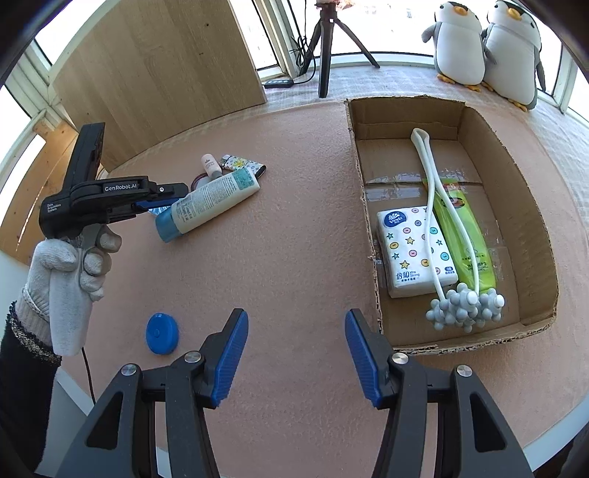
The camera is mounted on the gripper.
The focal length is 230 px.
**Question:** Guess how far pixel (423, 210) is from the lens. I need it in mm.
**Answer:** Approximately 174 millimeters

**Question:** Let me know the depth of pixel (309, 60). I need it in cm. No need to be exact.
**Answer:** Approximately 34 centimeters

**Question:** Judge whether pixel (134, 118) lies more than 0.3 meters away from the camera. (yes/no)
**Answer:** Yes

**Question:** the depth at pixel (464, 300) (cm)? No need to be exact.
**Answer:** Approximately 10 centimeters

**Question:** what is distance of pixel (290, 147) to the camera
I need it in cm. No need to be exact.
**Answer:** Approximately 29 centimeters

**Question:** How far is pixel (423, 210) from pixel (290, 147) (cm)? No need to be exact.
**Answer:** Approximately 20 centimeters

